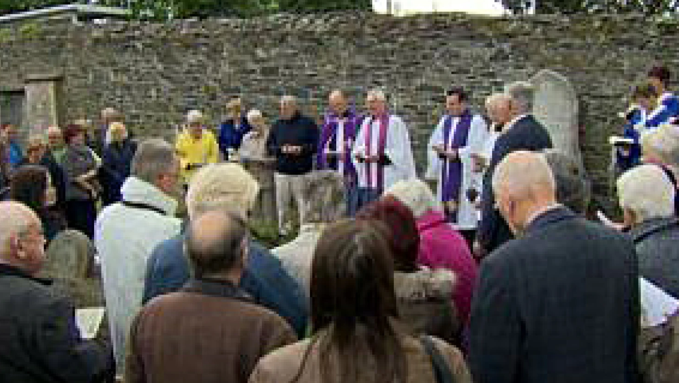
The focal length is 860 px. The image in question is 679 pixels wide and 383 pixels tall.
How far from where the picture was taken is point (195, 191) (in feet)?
12.0

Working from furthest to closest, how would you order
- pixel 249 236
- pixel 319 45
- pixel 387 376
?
pixel 319 45
pixel 249 236
pixel 387 376

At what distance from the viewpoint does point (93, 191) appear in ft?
30.6

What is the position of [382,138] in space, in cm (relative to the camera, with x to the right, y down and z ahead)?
(47, -58, 933)

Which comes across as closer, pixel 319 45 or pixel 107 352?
pixel 107 352

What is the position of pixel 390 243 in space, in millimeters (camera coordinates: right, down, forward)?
(183, 186, 3088)

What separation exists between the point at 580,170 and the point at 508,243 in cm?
124

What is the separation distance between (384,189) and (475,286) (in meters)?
6.42

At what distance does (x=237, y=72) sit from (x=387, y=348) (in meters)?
12.5

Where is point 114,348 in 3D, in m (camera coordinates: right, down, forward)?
(-1.19, 0.83, 4.58)

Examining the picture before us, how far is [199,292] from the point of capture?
2.81 meters

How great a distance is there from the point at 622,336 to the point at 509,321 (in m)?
0.42

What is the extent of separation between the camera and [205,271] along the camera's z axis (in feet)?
9.30

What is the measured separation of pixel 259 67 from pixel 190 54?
157cm

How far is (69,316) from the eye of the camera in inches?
124

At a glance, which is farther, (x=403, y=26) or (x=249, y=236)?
(x=403, y=26)

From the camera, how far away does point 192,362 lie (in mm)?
2772

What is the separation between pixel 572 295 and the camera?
9.22 feet

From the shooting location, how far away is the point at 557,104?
1101 centimetres

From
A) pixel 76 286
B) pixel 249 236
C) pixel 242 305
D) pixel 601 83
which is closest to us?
pixel 242 305

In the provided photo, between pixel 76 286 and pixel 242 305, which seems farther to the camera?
pixel 76 286

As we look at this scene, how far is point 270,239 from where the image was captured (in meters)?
10.3

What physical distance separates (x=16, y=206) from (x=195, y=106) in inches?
468
